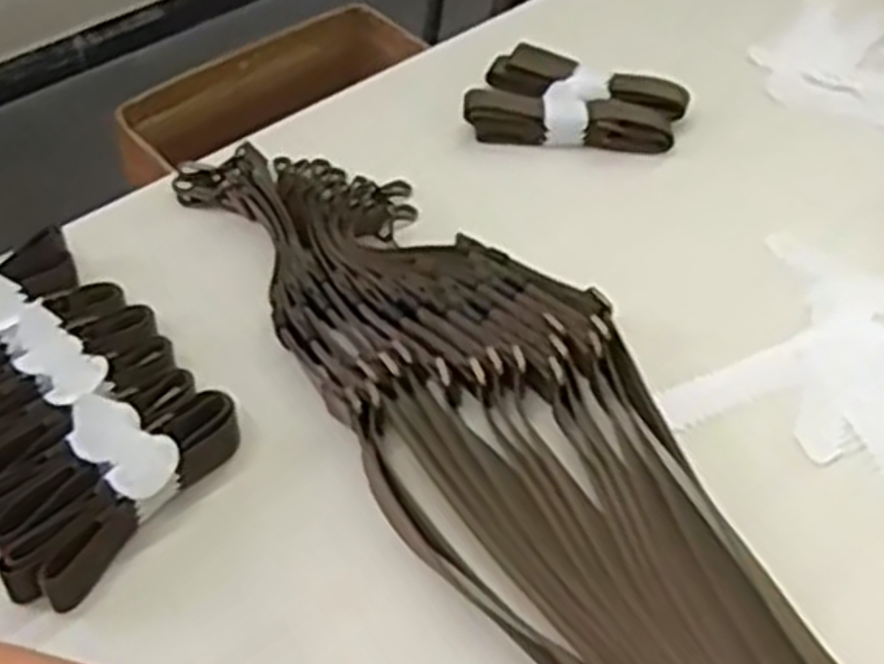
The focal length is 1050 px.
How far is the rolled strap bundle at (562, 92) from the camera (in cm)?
103.8
